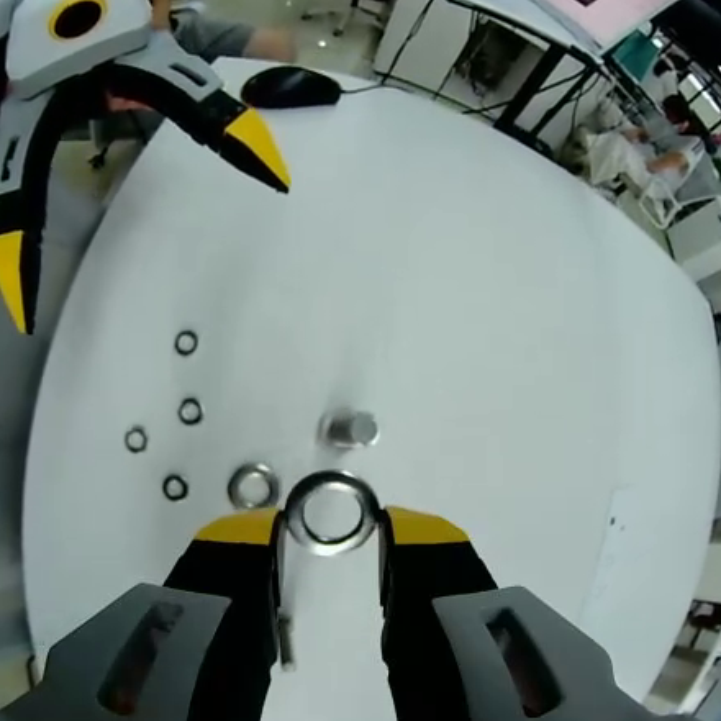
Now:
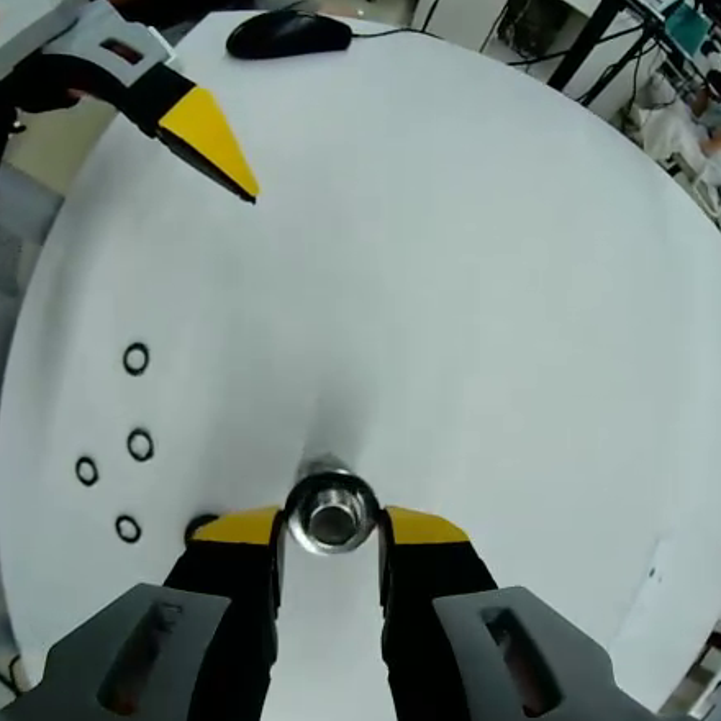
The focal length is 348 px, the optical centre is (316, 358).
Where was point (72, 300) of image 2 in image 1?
[122, 297]
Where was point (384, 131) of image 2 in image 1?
[367, 177]
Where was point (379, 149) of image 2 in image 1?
[364, 191]
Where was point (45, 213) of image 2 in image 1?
[87, 223]
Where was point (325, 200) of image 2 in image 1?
[327, 229]
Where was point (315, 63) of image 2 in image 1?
[312, 116]
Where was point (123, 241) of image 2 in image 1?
[168, 252]
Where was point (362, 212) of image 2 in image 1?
[355, 238]
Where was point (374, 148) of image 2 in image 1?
[361, 190]
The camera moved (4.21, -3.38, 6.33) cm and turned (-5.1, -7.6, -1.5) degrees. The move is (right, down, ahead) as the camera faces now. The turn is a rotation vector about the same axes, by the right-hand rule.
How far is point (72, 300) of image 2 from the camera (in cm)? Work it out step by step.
In image 1: (122, 297)
Lens distortion: too large to triangulate
Estimated depth ≈ 18.2 cm
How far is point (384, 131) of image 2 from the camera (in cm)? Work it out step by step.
In image 1: (367, 177)
Lens distortion: too large to triangulate
Estimated depth ≈ 20.3 cm
